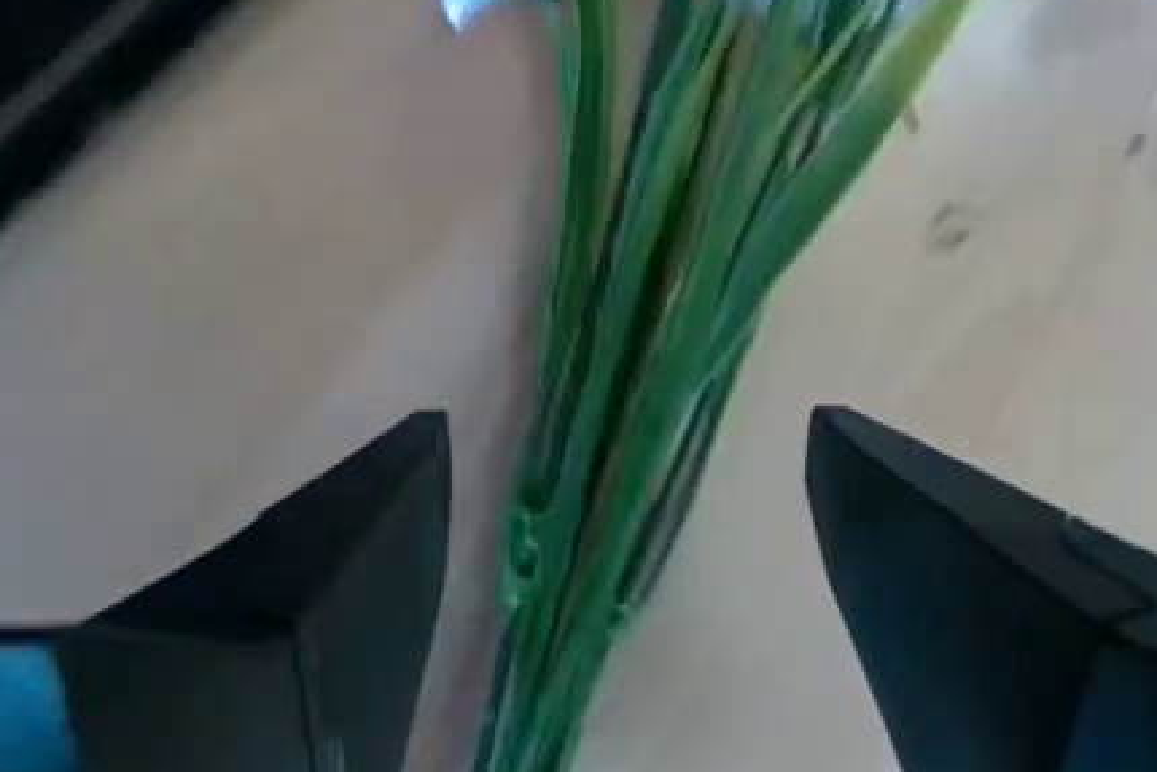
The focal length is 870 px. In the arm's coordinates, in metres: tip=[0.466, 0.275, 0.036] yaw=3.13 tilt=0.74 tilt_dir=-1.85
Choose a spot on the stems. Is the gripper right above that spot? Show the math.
Stems: pixel (620, 415)
Spot straight below the gripper: (570, 485)
Error right in the image ≈ 0.008 m
Error up in the image ≈ 0.011 m
Image right, in the arm's axes = (cos(yaw), sin(yaw)) = (cos(3.13), sin(3.13)) = (-1.000, 0.012)
Image up, in the arm's axes = (-sin(yaw), cos(yaw)) = (-0.012, -1.000)
Move = error right × image right + error up × image up = 0.008 × (-1.000, 0.012) + 0.011 × (-0.012, -1.000) = (-0.008, -0.011) m
Target = tip + move = (0.466, 0.275) + (-0.008, -0.011) = (0.458, 0.264) m
Length of the move = √((-0.008)² + (-0.011)²) = 0.014 m
Lined up (within 0.02 m)? 0.014 < 0.02, so yes
